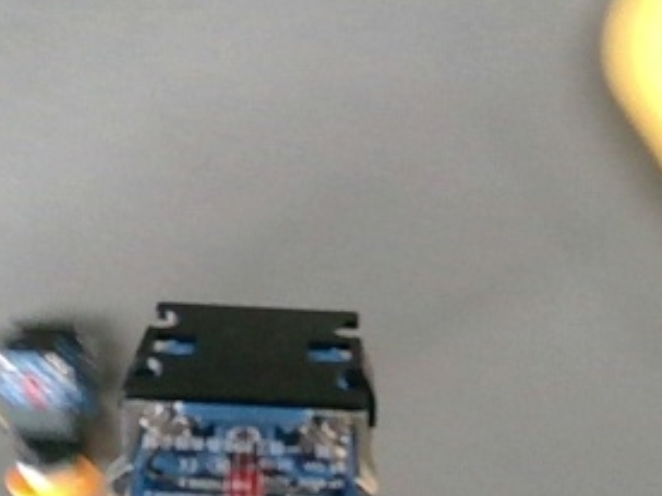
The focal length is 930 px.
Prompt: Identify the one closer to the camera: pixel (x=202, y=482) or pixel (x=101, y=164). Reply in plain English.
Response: Pretty sure it's pixel (x=202, y=482).

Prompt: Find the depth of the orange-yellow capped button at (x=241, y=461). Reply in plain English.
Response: The camera is 0.127 m from the orange-yellow capped button at (x=241, y=461).

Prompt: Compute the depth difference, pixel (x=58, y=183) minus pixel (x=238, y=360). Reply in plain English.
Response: By about 0.235 m.

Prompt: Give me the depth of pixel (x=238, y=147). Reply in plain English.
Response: Close to 0.364 m.

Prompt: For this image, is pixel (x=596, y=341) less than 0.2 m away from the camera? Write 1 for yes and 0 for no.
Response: 0

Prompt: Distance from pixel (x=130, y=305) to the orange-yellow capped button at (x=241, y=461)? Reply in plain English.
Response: I get 0.280 m.

